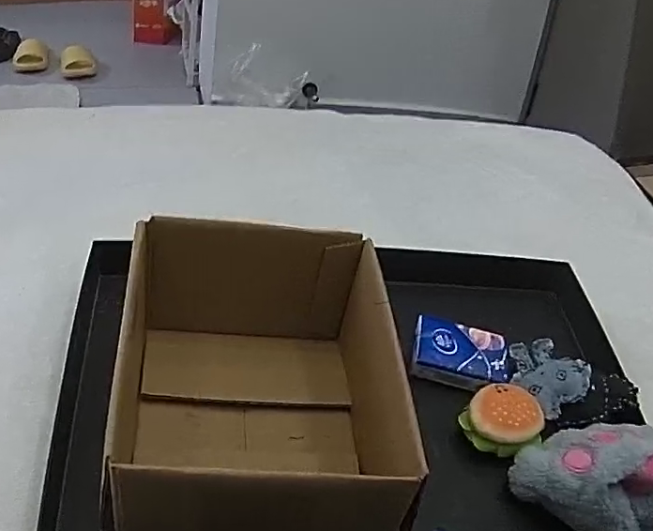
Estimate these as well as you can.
I want to know how far point (75, 115) is from the camera. [cm] Number only. 77.8
Has the black tray at (58, 490) got more than 46 centimetres of space between it and the camera? (Y/N) N
What's the depth to point (464, 390) (cm)? Number only. 49.4
Is the distance from the camera to point (227, 92) greater than the distance to point (201, 292)? (Y/N) Y
